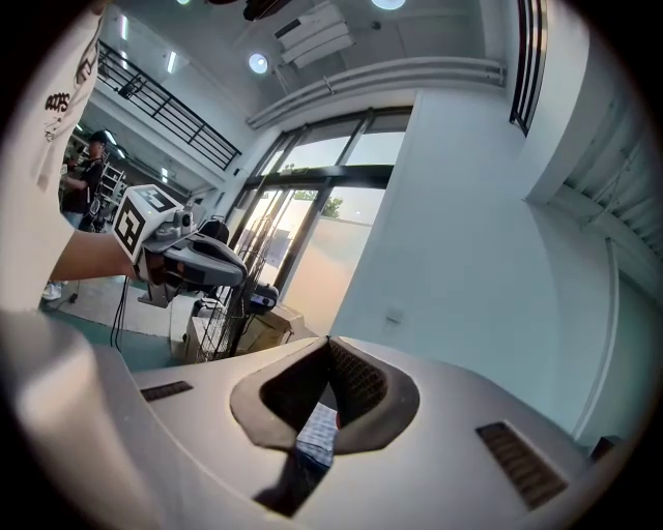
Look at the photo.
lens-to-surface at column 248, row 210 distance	2.67 m
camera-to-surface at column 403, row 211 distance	1.11 m
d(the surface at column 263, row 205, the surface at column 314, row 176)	1.09 m
